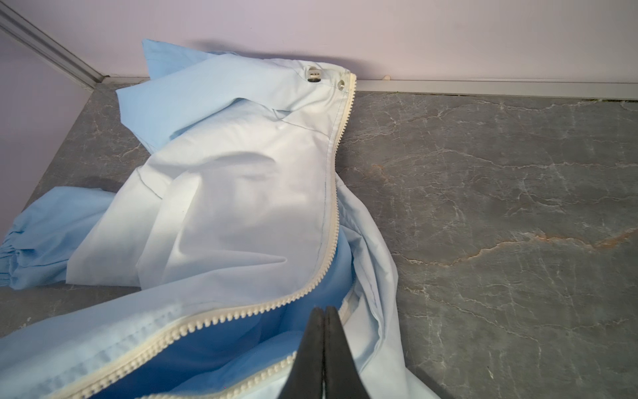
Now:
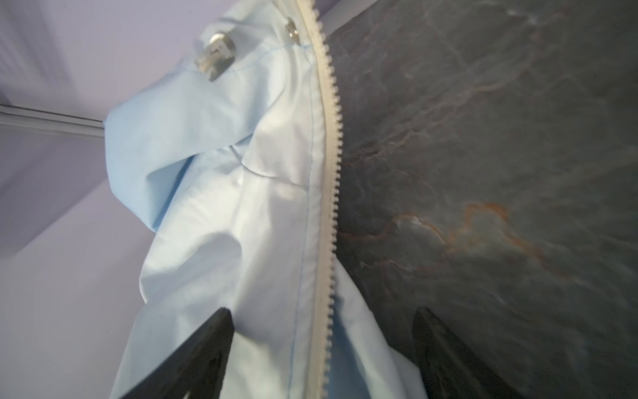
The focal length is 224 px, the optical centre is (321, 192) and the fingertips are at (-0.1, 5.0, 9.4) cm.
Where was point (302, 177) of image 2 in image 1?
[328, 133]
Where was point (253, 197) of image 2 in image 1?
[293, 135]
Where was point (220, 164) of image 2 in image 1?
[267, 115]
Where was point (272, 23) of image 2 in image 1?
[333, 77]
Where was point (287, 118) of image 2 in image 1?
[322, 111]
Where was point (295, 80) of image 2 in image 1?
[331, 99]
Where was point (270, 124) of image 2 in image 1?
[310, 110]
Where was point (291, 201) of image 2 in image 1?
[322, 141]
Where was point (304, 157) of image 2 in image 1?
[330, 127]
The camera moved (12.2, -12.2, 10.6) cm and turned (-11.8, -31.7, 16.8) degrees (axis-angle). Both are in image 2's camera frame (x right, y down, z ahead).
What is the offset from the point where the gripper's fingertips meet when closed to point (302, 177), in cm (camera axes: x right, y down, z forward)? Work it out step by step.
Same point in image 1: (328, 133)
Lens distortion: small
Corrected for the turn = (328, 133) rotated by (11.8, 31.7, -16.8) degrees = (442, 43)
Shift in x = 442 - 302 = 140 px
Pixels from centre = 442 - 321 = 121 px
Depth = (focal length * move right - pixels from centre * move ahead) / shift = (224 * 12.2 - 121 * 10.6) / 140 = (2732.8 - 1282.6) / 140 = 1450.2 / 140 = 10.4 cm
Right of the camera = (x - centre x) * depth / focal length = (302 - 321) * 10.4 / 224 = -0.9 cm
Down from the camera = (y - centre y) * depth / focal length = (177 - 192) * 10.4 / 224 = -0.7 cm
Offset = (right, down, depth) - fingertips = (-0.9, -0.7, 10.4) - (-0.1, 5.0, 9.4) = (-0.8, -5.7, 1.0) cm
Would closing now pinch that exact spot? no
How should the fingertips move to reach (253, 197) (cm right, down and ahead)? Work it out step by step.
Same point in image 1: (293, 135)
Lens distortion: small
Corrected for the turn = (293, 135) rotated by (11.8, 31.7, -16.8) degrees = (398, 68)
Shift in x = 398 - 253 = 145 px
Pixels from centre = 398 - 321 = 77 px
Depth = (focal length * move right - pixels from centre * move ahead) / shift = (224 * 12.2 - 77 * 10.6) / 145 = (2732.8 - 816.2) / 145 = 1916.6 / 145 = 13.2 cm
Right of the camera = (x - centre x) * depth / focal length = (253 - 321) * 13.2 / 224 = -4.0 cm
Down from the camera = (y - centre y) * depth / focal length = (197 - 192) * 13.2 / 224 = 0.3 cm
Offset = (right, down, depth) - fingertips = (-4.0, 0.3, 13.2) - (-0.1, 5.0, 9.4) = (-3.9, -4.7, 3.8) cm
Would closing now pinch that exact spot? no
